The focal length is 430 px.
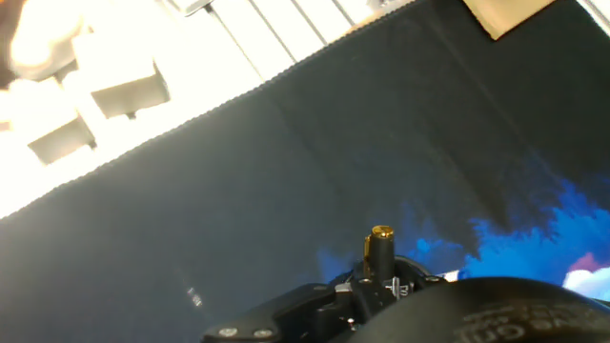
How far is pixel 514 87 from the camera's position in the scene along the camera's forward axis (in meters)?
0.529

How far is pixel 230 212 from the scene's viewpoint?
0.427 metres

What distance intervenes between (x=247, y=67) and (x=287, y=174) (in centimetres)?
13.4

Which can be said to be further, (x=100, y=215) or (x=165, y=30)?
(x=165, y=30)

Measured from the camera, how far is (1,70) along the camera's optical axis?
1.379 ft

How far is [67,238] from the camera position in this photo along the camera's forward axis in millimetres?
394

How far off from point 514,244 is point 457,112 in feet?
0.524

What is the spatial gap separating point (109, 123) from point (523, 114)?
1.531ft

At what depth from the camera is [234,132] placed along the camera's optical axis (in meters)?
0.454

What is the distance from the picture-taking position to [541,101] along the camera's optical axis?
0.529 metres

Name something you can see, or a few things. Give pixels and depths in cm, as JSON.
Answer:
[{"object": "brass-tipped stub", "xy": [380, 233], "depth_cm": 15.7}]

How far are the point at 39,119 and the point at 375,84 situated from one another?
33.9 centimetres

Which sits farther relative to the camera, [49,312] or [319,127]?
[319,127]

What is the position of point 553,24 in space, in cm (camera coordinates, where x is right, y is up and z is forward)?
(31.9, 19.6, 57.0)

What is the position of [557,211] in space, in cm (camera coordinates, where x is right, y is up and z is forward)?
(27.6, -4.3, 48.7)

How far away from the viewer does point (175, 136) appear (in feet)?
1.451

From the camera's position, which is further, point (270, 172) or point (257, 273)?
point (270, 172)

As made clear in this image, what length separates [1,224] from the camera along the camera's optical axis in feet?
1.275
